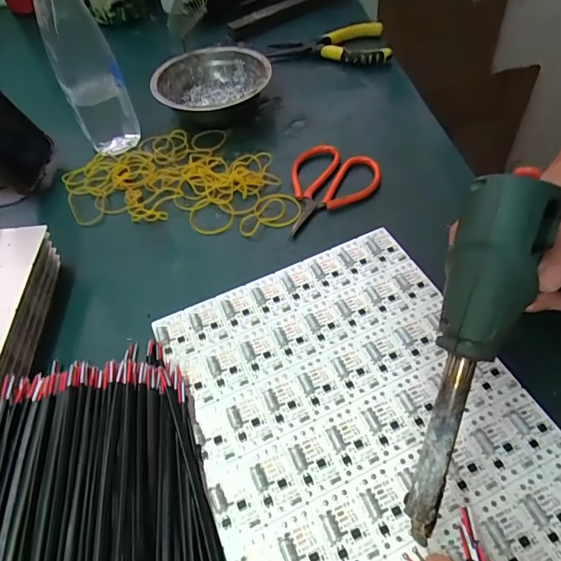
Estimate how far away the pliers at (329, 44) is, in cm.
50.7
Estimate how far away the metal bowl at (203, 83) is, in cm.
46.1
